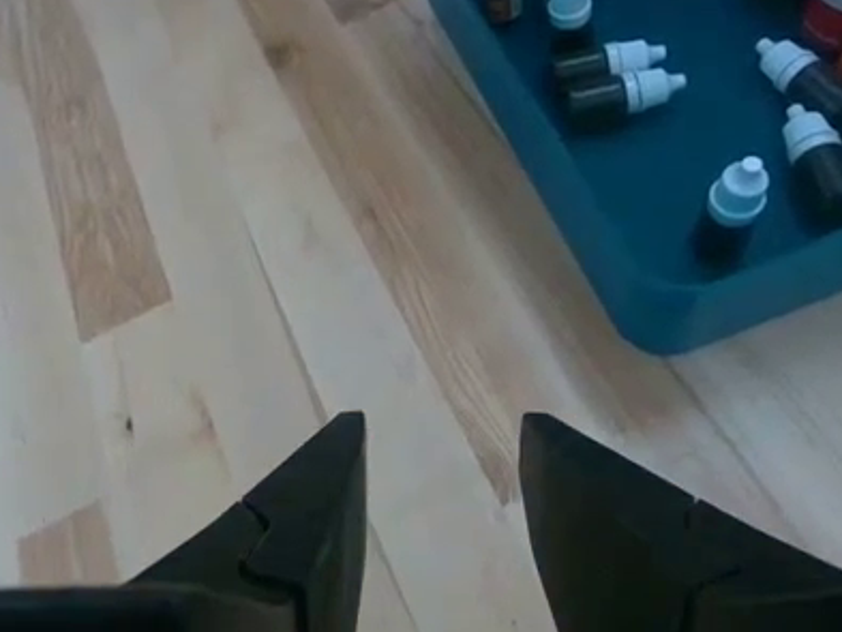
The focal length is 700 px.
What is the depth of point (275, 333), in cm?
29.4
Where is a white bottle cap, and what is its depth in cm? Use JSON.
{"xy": [740, 189], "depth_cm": 23.1}
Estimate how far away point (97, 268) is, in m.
0.331
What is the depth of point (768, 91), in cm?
29.5
